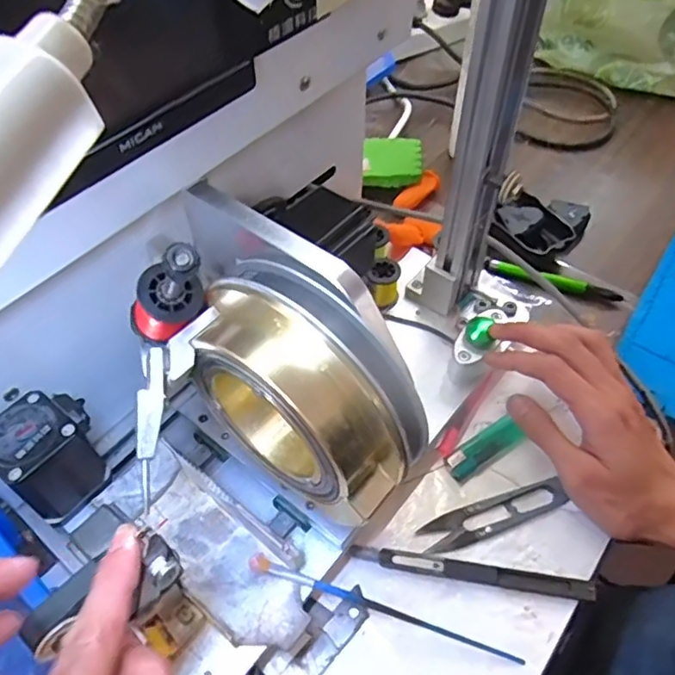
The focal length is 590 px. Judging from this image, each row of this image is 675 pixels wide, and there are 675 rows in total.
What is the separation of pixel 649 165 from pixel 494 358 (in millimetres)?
366

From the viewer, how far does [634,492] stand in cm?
34.7

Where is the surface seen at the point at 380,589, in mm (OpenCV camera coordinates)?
(26, 154, 363)

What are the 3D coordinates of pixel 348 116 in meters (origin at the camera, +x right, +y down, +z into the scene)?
(0.008, -0.163, 0.437)

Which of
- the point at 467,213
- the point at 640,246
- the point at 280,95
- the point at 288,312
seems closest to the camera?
the point at 288,312

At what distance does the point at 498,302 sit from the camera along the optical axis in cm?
47.1

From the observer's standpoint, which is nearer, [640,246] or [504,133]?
[504,133]

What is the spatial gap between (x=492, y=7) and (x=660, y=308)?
0.968 ft

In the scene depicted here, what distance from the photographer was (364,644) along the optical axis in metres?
0.344

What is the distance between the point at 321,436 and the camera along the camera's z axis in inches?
8.88

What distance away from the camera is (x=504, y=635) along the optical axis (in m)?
0.349

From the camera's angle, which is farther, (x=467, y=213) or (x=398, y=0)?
(x=467, y=213)

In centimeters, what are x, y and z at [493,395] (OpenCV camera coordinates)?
(11.5, 4.3, 43.5)

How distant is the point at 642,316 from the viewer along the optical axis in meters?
0.476

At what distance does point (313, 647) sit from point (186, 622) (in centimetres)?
7.5

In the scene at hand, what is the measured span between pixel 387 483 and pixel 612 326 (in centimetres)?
33.6

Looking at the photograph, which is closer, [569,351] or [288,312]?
[288,312]

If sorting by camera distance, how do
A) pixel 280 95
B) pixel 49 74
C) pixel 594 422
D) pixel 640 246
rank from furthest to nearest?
pixel 640 246 → pixel 594 422 → pixel 280 95 → pixel 49 74

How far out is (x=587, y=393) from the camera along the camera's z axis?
0.363m

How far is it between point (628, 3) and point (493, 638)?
2.146 feet

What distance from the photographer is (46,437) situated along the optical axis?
300 millimetres

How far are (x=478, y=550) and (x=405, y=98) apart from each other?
19.78 inches

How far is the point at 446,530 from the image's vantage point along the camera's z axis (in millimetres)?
382
